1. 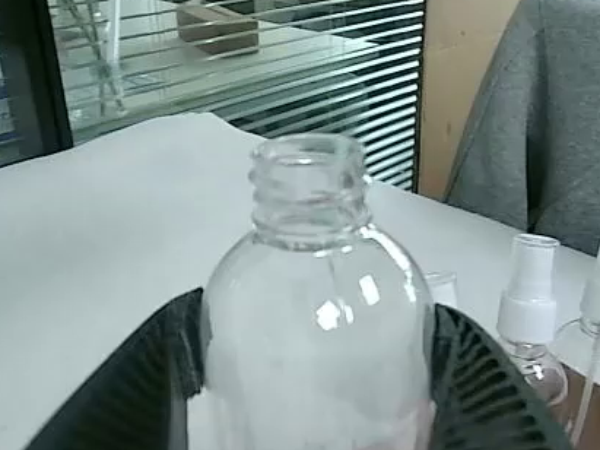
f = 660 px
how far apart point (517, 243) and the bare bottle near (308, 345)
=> around 18.9cm
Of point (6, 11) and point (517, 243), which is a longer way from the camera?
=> point (6, 11)
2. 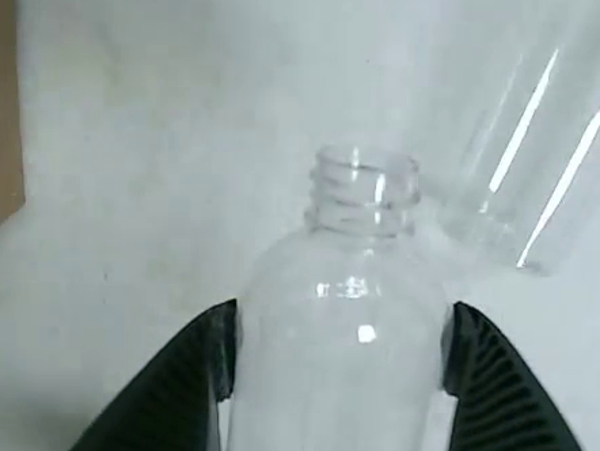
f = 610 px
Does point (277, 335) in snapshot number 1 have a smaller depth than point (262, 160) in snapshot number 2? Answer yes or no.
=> yes
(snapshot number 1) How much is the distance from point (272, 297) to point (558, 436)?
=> around 5.1cm
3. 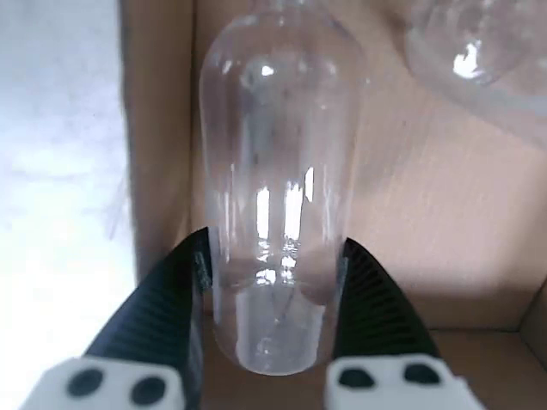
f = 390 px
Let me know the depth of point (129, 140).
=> around 13.3cm
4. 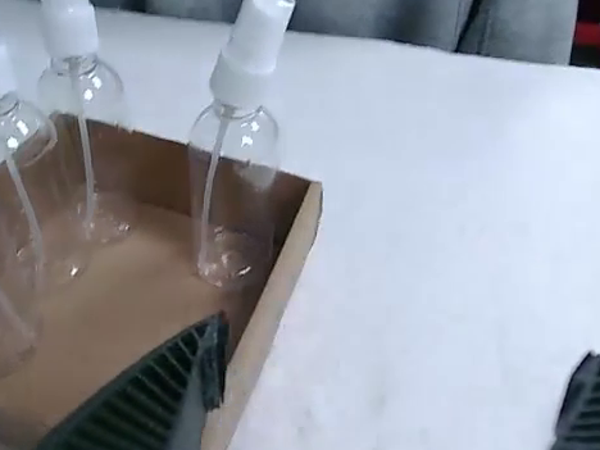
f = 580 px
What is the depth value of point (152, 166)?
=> around 34.6cm
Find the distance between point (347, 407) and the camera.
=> around 29.4cm
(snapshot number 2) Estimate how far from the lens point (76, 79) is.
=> around 21.3cm
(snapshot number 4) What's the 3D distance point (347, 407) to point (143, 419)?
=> around 21.4cm
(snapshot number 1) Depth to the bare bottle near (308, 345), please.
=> around 11.5cm
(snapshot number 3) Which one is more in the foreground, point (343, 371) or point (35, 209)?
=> point (343, 371)
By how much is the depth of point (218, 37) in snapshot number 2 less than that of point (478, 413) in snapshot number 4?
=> 10.0cm
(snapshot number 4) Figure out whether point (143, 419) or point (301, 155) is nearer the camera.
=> point (143, 419)
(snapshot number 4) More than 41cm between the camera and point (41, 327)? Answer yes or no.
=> no
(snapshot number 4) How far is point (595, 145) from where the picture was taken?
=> around 47.2cm
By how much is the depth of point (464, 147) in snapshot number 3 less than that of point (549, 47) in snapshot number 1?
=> 44.6cm
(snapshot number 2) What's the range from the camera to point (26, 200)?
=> around 23.0cm
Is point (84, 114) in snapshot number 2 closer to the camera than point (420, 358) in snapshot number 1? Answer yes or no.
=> no
